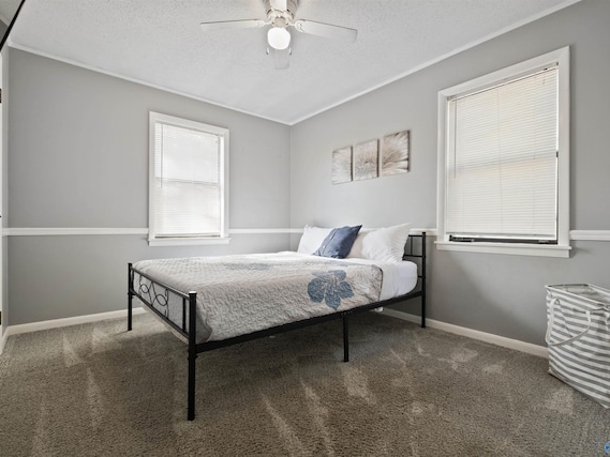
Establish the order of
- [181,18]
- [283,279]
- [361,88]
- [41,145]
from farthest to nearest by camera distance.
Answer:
[361,88] > [41,145] > [181,18] > [283,279]

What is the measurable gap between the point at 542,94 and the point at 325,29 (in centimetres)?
174

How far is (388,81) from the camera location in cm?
343

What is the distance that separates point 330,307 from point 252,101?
2923 mm

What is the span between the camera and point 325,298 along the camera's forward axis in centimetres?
222

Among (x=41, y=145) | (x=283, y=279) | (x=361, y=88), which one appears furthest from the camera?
(x=361, y=88)

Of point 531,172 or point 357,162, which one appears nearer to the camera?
point 531,172

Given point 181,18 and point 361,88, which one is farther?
point 361,88

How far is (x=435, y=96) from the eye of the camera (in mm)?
3063

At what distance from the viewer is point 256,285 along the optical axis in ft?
6.21

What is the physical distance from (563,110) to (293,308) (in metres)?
2.38

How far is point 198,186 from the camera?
3.97 metres

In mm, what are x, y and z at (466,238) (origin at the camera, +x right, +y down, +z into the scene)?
(1479, 89, 2910)

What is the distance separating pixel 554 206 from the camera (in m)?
2.37

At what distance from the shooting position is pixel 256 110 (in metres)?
4.33

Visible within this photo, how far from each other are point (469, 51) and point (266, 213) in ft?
9.79

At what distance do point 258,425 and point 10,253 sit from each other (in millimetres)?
2785

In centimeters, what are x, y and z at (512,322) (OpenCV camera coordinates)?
(165, 75, 253)

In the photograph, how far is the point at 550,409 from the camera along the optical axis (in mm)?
1673

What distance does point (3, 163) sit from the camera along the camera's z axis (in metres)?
2.63

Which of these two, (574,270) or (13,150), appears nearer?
(574,270)

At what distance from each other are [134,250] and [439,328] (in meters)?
3.21

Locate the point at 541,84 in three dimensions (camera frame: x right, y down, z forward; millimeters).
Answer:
(1822, -1113, 2449)
